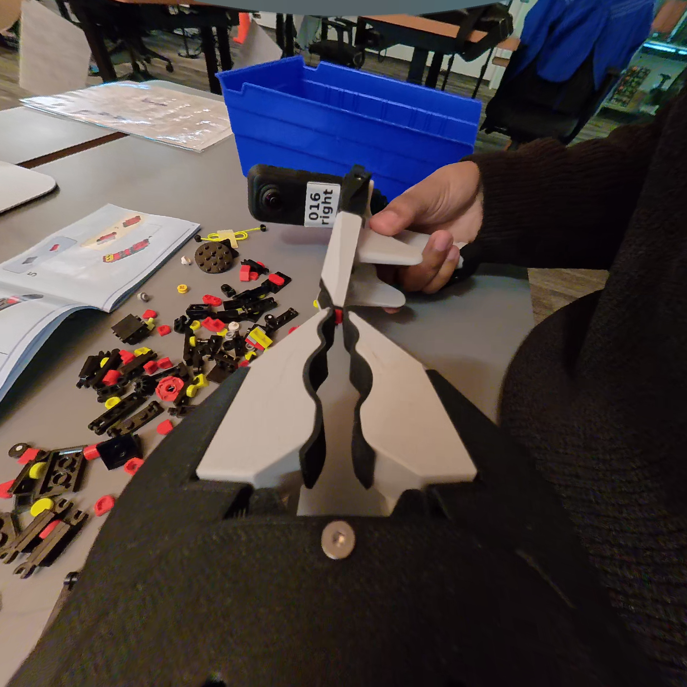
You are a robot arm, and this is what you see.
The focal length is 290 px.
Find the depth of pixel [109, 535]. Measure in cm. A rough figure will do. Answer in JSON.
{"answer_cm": 6}

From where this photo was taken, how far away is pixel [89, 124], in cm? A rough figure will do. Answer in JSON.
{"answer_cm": 43}

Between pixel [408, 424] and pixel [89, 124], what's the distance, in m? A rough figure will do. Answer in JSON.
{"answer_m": 0.63}

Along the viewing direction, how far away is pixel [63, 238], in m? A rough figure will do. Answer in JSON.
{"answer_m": 0.26}

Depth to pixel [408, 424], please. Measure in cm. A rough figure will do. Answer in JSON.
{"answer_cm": 8}

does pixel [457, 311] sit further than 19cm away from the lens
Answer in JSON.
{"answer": true}

